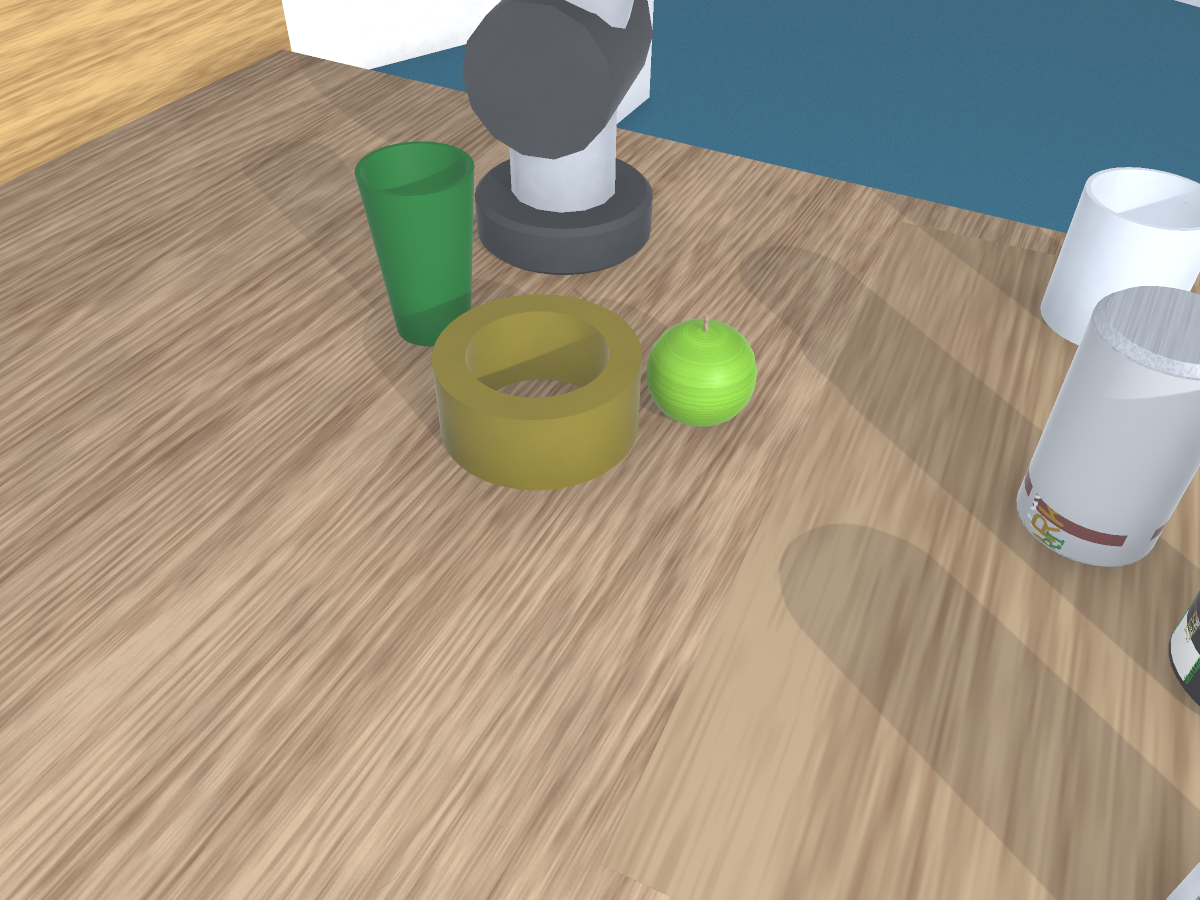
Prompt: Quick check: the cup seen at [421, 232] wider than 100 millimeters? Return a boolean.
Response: false

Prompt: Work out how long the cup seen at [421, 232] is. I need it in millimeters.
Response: ~118 millimeters

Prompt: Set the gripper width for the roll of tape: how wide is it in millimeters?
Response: ~104 millimeters

